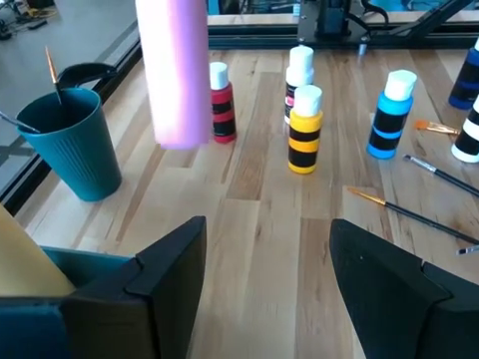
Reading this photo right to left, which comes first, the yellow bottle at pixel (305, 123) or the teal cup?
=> the yellow bottle
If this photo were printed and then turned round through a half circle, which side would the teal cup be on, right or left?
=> right
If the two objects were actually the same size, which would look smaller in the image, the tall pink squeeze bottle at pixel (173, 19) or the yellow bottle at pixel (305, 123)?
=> the yellow bottle
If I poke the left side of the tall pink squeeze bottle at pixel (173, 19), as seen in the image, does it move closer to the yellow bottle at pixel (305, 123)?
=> yes
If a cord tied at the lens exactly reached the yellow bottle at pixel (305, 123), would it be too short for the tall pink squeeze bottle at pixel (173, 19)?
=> no
